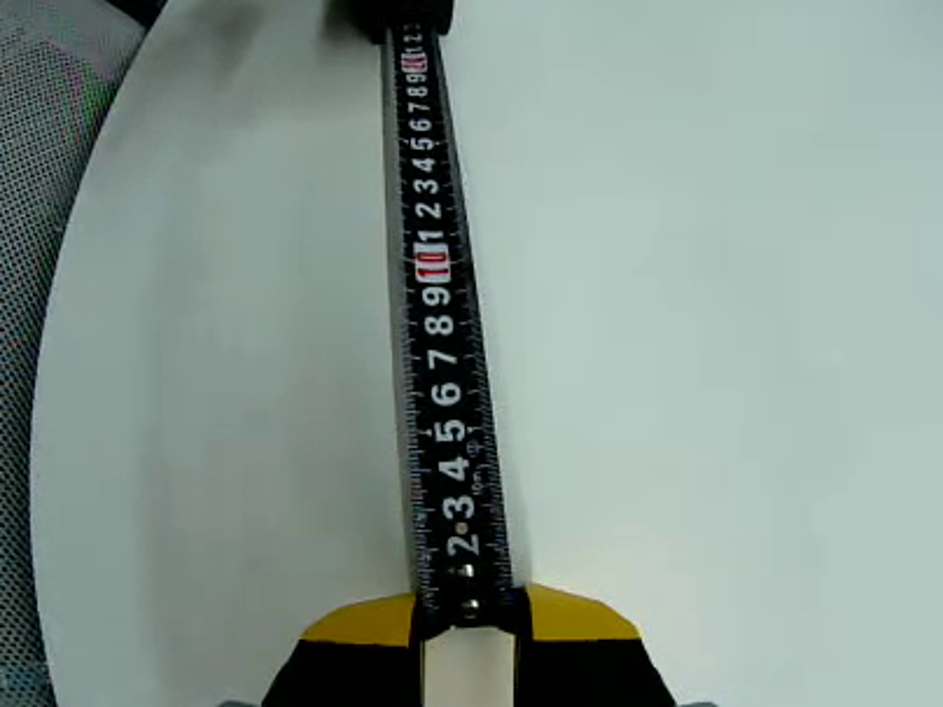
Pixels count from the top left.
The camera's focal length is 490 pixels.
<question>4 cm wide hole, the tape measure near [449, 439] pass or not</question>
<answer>yes</answer>
